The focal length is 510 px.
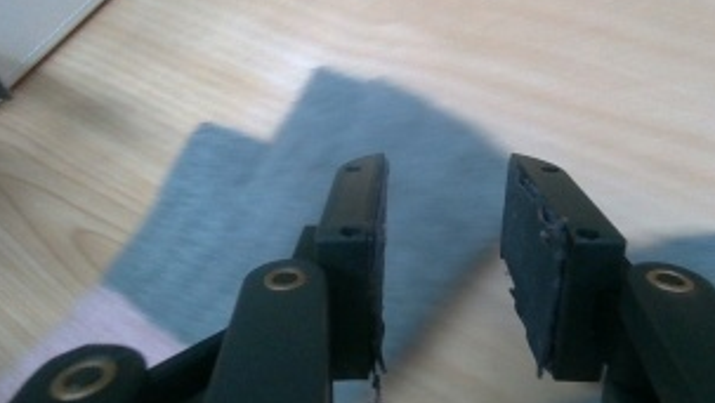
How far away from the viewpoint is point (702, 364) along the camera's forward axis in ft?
0.170

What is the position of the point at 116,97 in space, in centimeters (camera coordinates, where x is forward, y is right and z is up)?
(21.4, -9.7, 4.2)

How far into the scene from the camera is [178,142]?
19.7 centimetres

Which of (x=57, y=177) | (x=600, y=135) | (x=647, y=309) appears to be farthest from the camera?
(x=57, y=177)

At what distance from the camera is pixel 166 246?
16.7 cm

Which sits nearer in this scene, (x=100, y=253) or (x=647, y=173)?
(x=647, y=173)

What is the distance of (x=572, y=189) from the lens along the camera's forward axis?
0.280 feet

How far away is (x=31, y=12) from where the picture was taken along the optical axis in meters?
0.219

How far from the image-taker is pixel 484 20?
196mm

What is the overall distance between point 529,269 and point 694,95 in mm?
124

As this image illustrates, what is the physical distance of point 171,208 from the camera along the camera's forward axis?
174mm

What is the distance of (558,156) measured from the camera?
0.537 feet

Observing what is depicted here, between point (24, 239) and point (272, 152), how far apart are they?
0.095 metres

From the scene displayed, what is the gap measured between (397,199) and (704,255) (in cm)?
9.0

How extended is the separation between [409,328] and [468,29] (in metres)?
0.117

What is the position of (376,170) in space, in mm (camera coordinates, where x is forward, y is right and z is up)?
(98, 4, 6)

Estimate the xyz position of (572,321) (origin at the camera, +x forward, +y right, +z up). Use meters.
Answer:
(0.073, 0.031, -0.018)

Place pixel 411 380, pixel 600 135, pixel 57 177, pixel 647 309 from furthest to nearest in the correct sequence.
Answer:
pixel 57 177 → pixel 600 135 → pixel 411 380 → pixel 647 309

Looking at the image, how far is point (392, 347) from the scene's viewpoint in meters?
0.148

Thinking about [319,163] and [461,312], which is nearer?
[461,312]

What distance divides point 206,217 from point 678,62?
6.69 inches

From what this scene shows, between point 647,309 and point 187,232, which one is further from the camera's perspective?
point 187,232

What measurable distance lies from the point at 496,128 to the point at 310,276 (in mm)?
120
